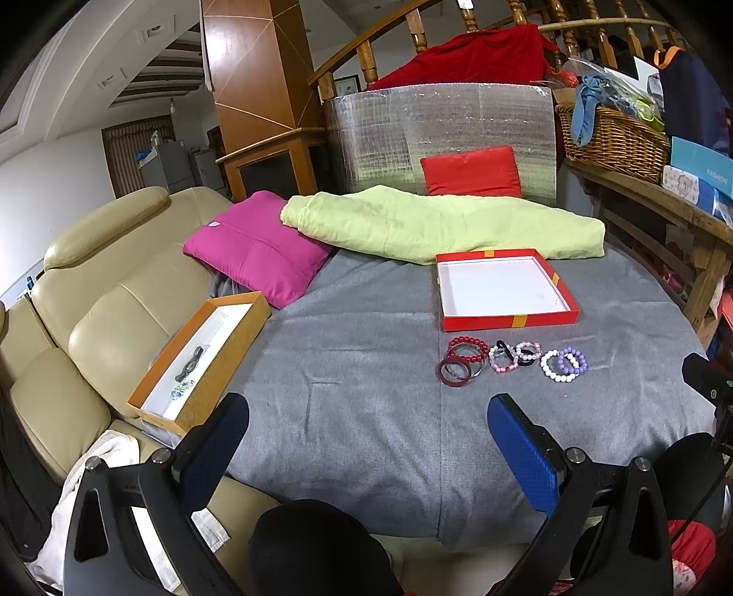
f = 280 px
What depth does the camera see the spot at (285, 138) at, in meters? About 0.941 meters.
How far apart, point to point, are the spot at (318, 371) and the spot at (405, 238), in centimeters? About 40.1 centimeters.
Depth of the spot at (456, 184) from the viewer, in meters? About 1.040 meters.
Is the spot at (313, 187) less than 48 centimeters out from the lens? No.
